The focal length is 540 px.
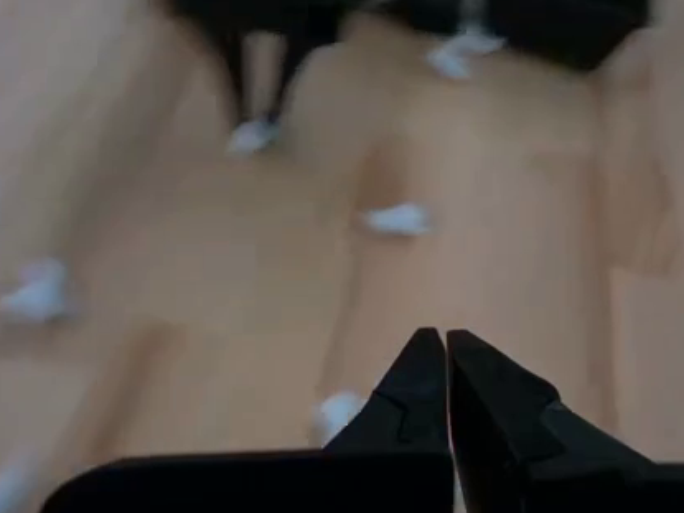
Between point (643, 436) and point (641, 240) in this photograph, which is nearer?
point (643, 436)

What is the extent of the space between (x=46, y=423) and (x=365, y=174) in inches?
7.20

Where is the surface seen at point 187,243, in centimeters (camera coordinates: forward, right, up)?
(26.8, -7.3, 0.6)

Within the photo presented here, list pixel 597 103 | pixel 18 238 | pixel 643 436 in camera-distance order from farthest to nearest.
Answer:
pixel 597 103 → pixel 18 238 → pixel 643 436

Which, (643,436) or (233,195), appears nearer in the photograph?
(643,436)

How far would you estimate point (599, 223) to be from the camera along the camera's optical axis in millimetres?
287

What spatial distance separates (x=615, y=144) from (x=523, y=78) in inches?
2.94

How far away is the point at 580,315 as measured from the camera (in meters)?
0.26

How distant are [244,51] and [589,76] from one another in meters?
0.23

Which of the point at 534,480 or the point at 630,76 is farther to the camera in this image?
the point at 630,76

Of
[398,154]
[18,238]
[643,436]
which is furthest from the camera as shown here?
[398,154]

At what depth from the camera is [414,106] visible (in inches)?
12.73

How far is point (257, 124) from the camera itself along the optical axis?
0.986ft

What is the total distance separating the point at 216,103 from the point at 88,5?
0.11 m

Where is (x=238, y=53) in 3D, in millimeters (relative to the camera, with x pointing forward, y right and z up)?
(259, -47, 94)

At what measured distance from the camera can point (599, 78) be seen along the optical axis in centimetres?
34.8

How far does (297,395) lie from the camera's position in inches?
9.19

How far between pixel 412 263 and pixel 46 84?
0.22 metres

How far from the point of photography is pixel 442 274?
0.27m

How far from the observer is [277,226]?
276mm

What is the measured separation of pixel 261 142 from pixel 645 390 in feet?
0.78

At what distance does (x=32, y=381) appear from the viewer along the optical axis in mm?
233

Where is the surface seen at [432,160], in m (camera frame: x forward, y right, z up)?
(0.302, 0.052, 0.055)
